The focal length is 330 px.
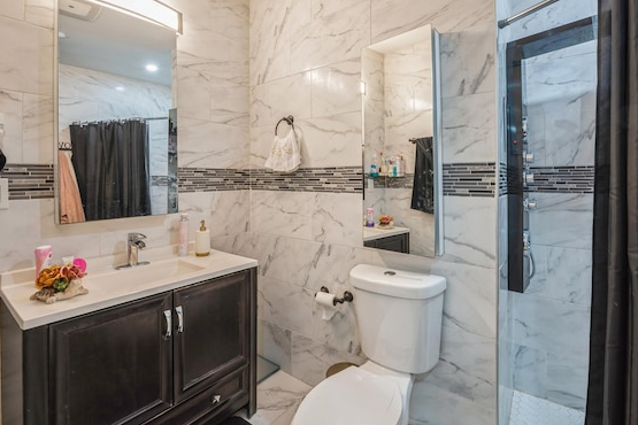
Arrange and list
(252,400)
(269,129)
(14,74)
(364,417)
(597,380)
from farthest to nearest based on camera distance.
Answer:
(269,129) → (252,400) → (14,74) → (364,417) → (597,380)

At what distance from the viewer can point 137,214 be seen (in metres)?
1.81

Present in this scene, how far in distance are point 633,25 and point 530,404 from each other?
193 cm

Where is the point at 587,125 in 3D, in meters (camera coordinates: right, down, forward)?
(1.29, -0.42, 1.52)

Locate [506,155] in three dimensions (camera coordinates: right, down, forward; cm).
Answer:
(86, -26, 146)

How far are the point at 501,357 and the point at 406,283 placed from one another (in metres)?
0.54

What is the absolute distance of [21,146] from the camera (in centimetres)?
147

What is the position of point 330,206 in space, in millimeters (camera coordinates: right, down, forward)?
(70, -38, 1907)

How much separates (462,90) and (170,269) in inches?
67.0

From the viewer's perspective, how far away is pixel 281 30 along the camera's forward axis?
6.84 ft

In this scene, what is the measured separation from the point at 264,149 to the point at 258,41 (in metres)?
0.73

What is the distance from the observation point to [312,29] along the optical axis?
192 cm

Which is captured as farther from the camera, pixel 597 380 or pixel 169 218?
pixel 169 218

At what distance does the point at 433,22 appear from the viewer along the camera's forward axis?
4.73 ft

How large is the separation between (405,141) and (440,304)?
0.75 meters

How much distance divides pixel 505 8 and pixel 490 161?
0.83 m

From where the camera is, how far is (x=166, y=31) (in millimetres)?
1857

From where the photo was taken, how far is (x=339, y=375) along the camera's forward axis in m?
1.46

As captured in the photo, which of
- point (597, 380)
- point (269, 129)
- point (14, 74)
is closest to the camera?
point (597, 380)

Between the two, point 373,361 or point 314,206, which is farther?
point 314,206

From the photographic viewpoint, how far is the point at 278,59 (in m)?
2.11

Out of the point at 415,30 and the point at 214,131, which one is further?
the point at 214,131

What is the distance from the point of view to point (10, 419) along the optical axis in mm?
1394
